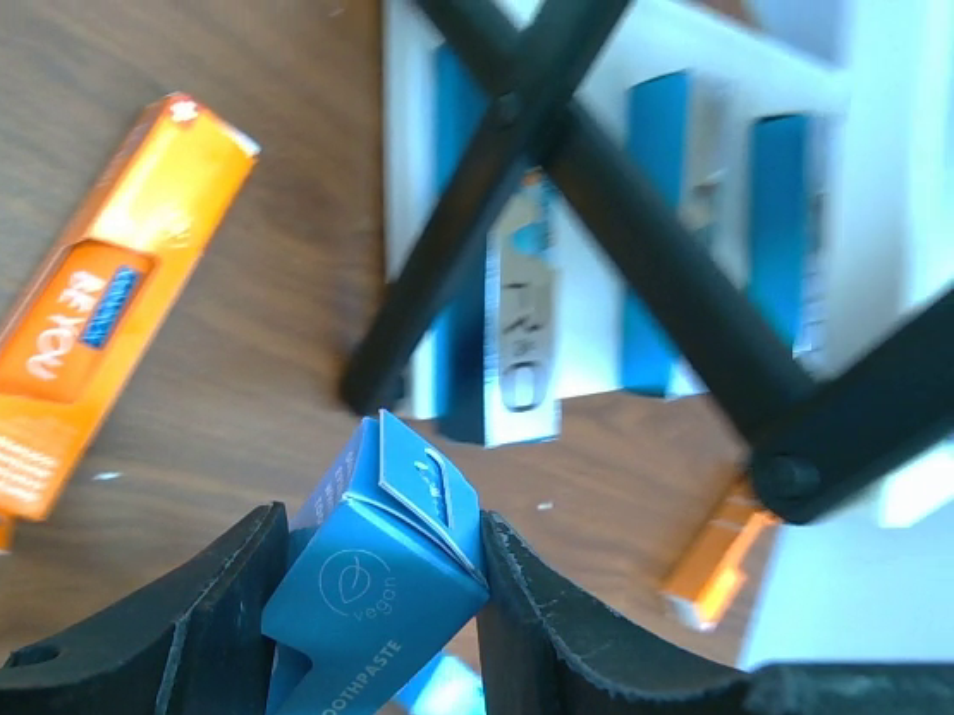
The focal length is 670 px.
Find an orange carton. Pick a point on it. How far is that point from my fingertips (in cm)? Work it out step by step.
Where the fingertips would meet: pixel (377, 528), depth ≈ 14.8 cm
Orange carton: pixel (0, 454), depth ≈ 22.2 cm
Ahead = object depth − fingertip depth = 22.2 − 14.8 = 7.4 cm
Right of the fingertips ≈ -13.1 cm
Down from the fingertips ≈ -1.2 cm
Straight-line distance = √(ahead² + right² + down²) = √(7.4² + (-13.1)² + (-1.2)²) = 15.1 cm
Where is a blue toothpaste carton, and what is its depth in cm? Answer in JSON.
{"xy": [382, 583], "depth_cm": 11.6}
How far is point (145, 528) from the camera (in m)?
0.287
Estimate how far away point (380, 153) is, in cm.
33.2
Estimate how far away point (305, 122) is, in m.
0.305
